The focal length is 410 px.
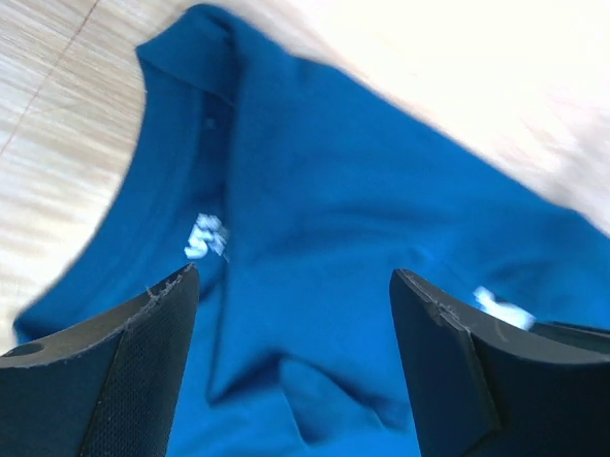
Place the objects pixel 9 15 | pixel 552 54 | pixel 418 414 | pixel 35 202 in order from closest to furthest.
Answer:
1. pixel 418 414
2. pixel 9 15
3. pixel 35 202
4. pixel 552 54

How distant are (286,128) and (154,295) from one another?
0.382 ft

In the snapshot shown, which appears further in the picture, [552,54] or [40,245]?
[552,54]

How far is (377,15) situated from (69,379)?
20.5 centimetres

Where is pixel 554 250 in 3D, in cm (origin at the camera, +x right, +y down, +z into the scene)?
(21.0, 1.8, 33.7)

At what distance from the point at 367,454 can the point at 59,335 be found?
313 mm

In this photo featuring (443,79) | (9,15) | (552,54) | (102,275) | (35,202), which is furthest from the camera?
(552,54)

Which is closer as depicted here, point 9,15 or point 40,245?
point 9,15

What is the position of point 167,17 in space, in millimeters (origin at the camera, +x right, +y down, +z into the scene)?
(-57, -88, 166)

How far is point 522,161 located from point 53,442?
1.007 feet

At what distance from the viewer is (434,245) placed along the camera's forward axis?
272mm

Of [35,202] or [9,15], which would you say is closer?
[9,15]

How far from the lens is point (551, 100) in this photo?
276 mm

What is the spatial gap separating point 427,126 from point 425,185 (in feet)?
0.118

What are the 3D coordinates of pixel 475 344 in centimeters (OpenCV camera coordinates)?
(3.4, 2.3, 8.0)

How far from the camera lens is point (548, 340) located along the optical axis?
8.0cm

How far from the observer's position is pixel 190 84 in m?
0.177

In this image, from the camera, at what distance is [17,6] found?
0.145 metres

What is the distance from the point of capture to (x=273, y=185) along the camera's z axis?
208 millimetres

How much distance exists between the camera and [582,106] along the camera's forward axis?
292mm

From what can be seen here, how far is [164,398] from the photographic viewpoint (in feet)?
0.362

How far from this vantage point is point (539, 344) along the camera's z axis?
0.077 metres

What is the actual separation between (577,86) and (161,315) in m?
0.315
